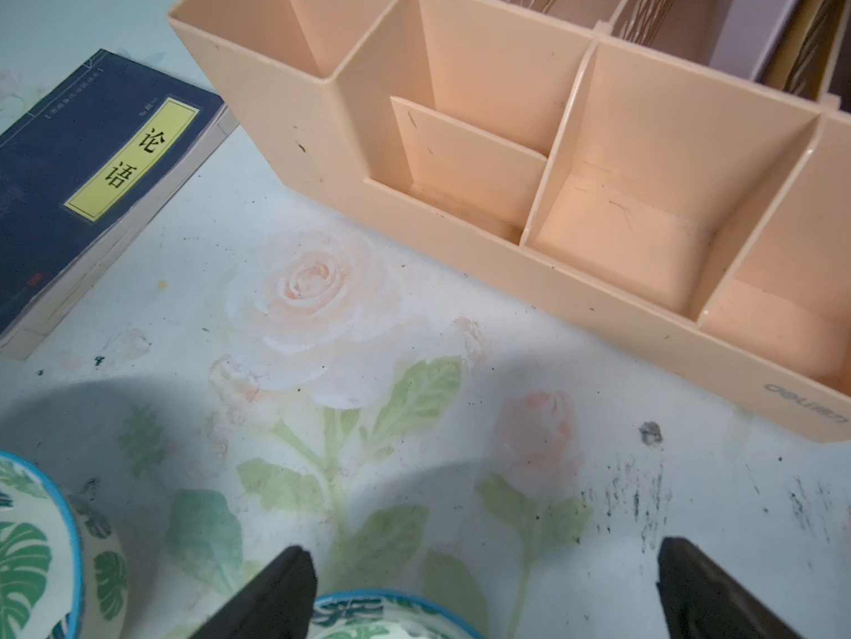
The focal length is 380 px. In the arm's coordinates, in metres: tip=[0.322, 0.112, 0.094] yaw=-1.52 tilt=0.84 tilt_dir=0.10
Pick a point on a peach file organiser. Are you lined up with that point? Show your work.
Peach file organiser: pixel (778, 244)
Going straight down, the gripper lands at: (486, 531)
Gap right in the image ~ 0.136 m
Gap up in the image ~ 0.115 m
Image right, in the arm's axes = (cos(yaw), sin(yaw)) = (cos(-1.52), sin(-1.52)) = (0.051, -0.999)
Image up, in the arm's axes = (-sin(yaw), cos(yaw)) = (0.999, 0.051)
Move = gap right * image right + gap up * image up = 0.136 * (0.051, -0.999) + 0.115 * (0.999, 0.051) = (0.122, -0.130) m
Target = tip + move = (0.322, 0.112) + (0.122, -0.130) = (0.444, -0.018) m
Distance to move = sqrt(0.122**2 + (-0.130)**2) = 0.178 m
Lined up (within 0.02 m)? 0.178 >= 0.02, so no
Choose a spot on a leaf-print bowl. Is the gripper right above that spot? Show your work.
Leaf-print bowl: pixel (30, 559)
Going straight down, the gripper lands at: (486, 531)
Gap right in the image ~ -0.191 m
Gap up in the image ~ -0.011 m
Image right, in the arm's axes = (cos(yaw), sin(yaw)) = (cos(-1.52), sin(-1.52)) = (0.051, -0.999)
Image up, in the arm's axes = (-sin(yaw), cos(yaw)) = (0.999, 0.051)
Move = gap right * image right + gap up * image up = -0.191 * (0.051, -0.999) + (-0.011) * (0.999, 0.051) = (-0.021, 0.190) m
Target = tip + move = (0.322, 0.112) + (-0.021, 0.190) = (0.301, 0.302) m
Distance to move = sqrt((-0.021)**2 + 0.190**2) = 0.191 m
Lined up (within 0.02 m)? 0.191 >= 0.02, so no
